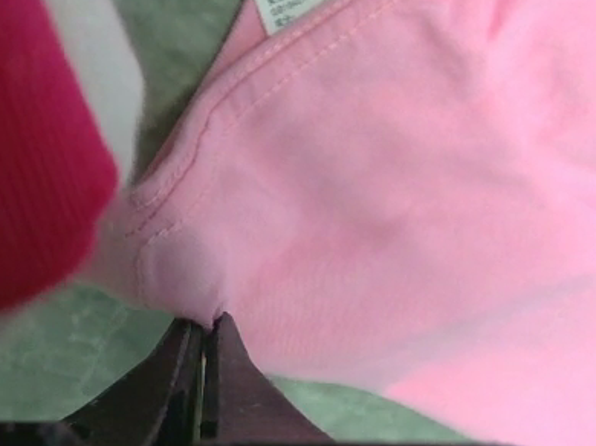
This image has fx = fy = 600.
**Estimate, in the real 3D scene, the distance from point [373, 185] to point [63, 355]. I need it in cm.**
10.3 cm

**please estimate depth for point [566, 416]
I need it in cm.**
26.1 cm

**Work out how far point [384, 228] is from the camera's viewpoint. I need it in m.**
0.188 m

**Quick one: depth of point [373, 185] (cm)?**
18.1 cm

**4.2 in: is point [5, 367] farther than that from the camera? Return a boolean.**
true

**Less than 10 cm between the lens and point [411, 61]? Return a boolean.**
false

